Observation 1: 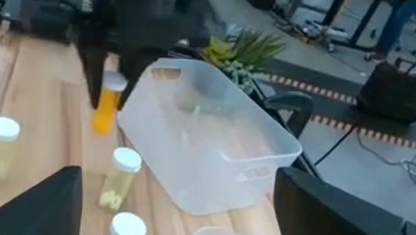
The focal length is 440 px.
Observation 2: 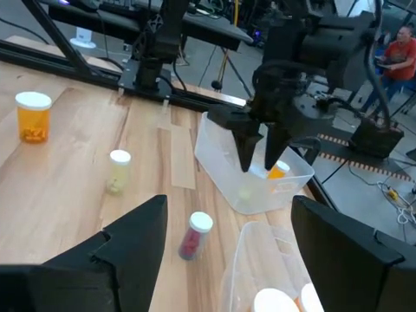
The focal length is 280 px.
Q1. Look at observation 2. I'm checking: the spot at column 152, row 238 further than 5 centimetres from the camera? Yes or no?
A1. yes

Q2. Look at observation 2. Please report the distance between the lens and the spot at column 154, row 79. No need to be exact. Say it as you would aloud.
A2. sixty-seven centimetres

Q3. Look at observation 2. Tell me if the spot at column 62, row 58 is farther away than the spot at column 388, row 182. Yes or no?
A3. no

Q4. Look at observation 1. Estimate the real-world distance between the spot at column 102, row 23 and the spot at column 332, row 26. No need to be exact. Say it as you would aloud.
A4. four hundred eighty centimetres

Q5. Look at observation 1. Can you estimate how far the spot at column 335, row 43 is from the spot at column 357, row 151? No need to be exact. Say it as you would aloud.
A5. two hundred six centimetres

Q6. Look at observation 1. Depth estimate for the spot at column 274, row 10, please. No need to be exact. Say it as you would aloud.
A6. five hundred six centimetres

